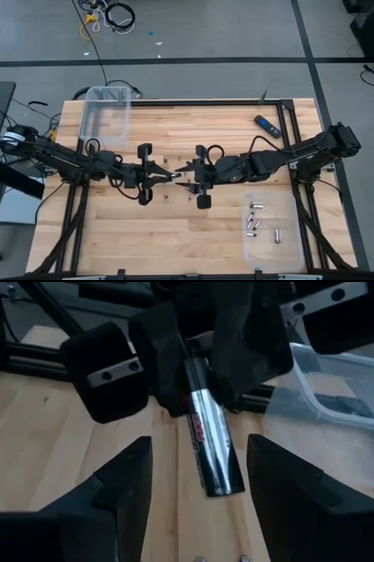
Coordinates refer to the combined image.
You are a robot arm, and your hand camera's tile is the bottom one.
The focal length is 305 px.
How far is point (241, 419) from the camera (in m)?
0.564
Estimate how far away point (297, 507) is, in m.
0.069
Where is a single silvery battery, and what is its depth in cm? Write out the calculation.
Pixel: (206, 429)
Endpoints: (191, 357), (225, 495)
Size in pixels = √((225 - 191)² + (495 - 357)²) = 142 px
Real size ≈ 5.0 cm
Distance = focal length × real size / size in pixels = 305 × 5.0 / 142 = 10.7 cm
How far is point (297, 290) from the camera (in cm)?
16.5
